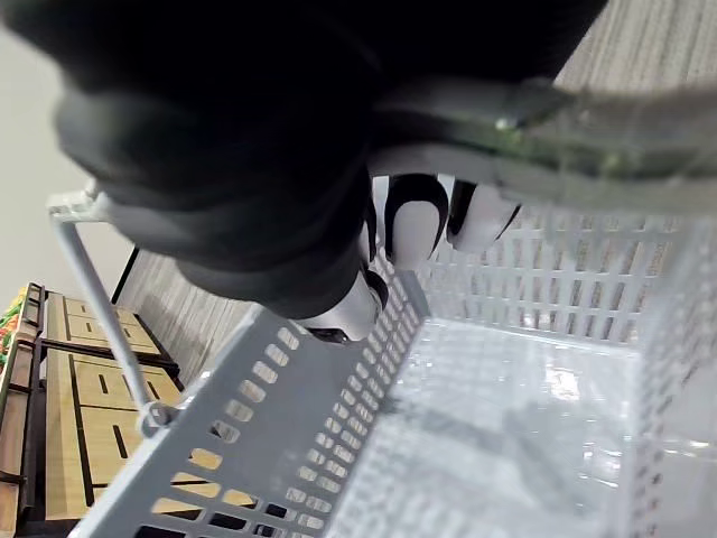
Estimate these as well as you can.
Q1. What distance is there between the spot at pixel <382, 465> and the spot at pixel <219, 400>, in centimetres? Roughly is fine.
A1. Approx. 18 cm.

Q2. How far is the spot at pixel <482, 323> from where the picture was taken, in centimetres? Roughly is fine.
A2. Approx. 33 cm.

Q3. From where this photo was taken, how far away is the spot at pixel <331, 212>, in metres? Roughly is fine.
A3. Approx. 0.06 m.

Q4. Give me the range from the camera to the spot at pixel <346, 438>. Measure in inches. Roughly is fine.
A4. Approx. 11 in.

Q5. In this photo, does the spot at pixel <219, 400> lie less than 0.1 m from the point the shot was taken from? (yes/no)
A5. No.

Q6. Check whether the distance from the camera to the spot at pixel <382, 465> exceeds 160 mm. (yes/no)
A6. Yes.

